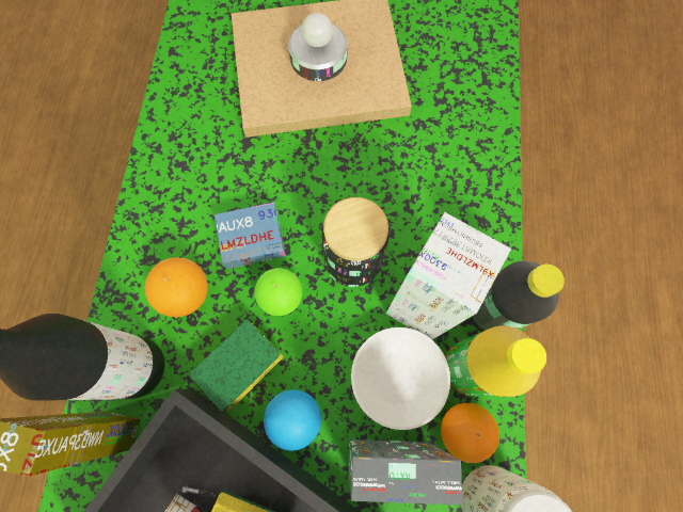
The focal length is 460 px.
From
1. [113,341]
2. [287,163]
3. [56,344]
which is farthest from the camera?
[287,163]

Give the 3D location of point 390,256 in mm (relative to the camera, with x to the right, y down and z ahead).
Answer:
(66, 1, 631)

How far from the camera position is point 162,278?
21.68 inches

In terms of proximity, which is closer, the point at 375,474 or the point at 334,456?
the point at 375,474

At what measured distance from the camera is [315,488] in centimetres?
50.5

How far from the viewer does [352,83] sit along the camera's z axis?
0.68 meters

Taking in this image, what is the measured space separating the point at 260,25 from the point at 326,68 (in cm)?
14.8

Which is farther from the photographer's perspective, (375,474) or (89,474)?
(89,474)

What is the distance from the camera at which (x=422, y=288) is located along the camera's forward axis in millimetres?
422

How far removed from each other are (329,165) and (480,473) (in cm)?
44.0

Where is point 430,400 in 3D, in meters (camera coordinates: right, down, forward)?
(0.108, 0.175, 0.561)

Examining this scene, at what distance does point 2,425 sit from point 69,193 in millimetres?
1172

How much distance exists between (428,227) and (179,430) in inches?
16.26

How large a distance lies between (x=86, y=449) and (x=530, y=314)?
0.47 meters

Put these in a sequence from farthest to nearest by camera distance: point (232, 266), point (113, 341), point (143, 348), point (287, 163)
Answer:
1. point (287, 163)
2. point (232, 266)
3. point (143, 348)
4. point (113, 341)

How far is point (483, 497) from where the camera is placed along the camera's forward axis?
1.529ft

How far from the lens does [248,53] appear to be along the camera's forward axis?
27.38 inches

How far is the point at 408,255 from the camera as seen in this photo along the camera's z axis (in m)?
0.63

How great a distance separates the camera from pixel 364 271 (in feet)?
1.78

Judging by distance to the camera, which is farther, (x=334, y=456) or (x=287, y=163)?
(x=287, y=163)

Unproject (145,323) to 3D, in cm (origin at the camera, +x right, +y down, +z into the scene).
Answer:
(-25.6, 8.8, 60.4)

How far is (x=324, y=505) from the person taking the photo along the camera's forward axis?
1.561ft

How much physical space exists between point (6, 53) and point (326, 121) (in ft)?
4.77
